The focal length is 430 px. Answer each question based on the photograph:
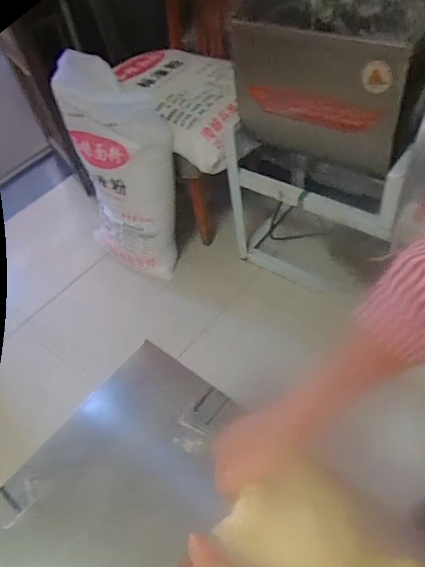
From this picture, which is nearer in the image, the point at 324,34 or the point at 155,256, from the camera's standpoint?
the point at 324,34

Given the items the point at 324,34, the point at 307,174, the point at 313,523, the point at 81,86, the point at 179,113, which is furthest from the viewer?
the point at 307,174

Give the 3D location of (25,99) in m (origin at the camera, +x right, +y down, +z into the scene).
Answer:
(-0.894, -0.878, 2.037)

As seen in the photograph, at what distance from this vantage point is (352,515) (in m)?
0.385

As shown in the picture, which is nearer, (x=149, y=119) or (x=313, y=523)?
(x=313, y=523)

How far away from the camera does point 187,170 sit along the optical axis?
4.981 ft

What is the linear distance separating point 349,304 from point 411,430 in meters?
0.411

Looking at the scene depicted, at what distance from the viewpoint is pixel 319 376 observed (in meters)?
1.335

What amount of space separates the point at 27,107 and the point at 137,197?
104.0cm

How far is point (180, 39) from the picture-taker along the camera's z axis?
2.007 m

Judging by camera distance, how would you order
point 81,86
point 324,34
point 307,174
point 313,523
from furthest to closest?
point 307,174 > point 81,86 > point 324,34 > point 313,523

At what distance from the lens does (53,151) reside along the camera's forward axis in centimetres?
232.3

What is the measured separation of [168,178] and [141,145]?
165 mm

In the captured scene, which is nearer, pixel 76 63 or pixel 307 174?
pixel 76 63

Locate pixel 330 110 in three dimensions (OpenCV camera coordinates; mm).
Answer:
(286, -419, 1033)

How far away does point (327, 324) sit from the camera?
4.513ft

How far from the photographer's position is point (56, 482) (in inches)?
18.54

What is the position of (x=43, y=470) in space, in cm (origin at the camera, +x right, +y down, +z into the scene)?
(-19.8, 21.9, 49.9)

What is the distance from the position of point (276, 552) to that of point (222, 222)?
1397mm

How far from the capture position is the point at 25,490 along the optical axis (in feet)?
1.533

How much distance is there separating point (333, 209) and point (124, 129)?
67.9 cm

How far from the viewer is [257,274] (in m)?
1.753

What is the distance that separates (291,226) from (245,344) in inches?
23.73
